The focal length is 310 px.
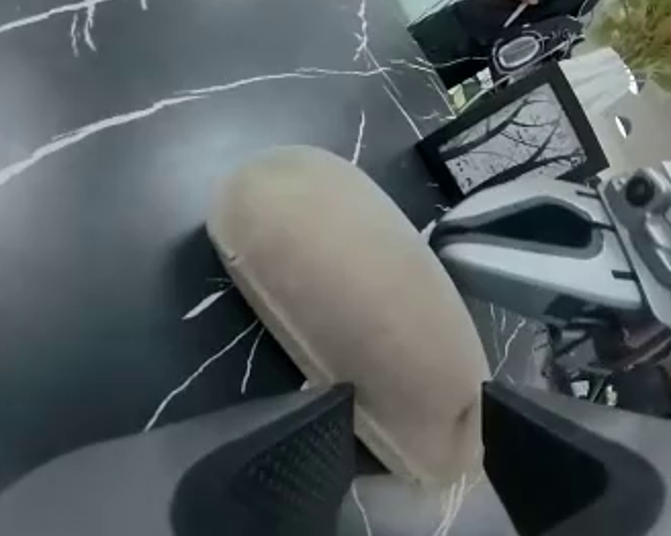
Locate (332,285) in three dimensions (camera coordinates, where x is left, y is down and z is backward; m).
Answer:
(0.001, 0.005, -0.098)

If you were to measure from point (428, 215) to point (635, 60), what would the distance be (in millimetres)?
262

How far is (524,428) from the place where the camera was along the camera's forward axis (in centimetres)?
7.8

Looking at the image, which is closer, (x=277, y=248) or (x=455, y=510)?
(x=277, y=248)

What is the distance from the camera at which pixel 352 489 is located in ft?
0.422

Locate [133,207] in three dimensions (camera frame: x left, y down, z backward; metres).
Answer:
(0.079, -0.021, -0.114)

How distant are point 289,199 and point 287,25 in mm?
204

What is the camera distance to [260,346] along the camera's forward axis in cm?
13.0

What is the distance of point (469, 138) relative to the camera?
0.255m

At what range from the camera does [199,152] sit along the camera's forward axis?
0.138 meters

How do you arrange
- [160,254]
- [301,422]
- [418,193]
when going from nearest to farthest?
[301,422] → [160,254] → [418,193]

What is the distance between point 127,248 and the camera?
10.9cm

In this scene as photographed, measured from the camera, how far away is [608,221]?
0.418ft

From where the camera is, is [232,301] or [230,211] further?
[232,301]

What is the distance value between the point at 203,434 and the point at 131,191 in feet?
0.304

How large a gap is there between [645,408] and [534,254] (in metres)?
2.724

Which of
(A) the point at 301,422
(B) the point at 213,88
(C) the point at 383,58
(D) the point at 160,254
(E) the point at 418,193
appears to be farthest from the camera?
(C) the point at 383,58

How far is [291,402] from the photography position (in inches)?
4.08

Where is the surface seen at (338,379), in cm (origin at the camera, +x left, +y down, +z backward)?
(0.0, 3.8, -10.4)

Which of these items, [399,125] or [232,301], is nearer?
[232,301]

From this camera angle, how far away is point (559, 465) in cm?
5.9

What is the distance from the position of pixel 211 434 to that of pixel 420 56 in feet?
1.747

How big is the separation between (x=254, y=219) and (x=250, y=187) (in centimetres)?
1.2
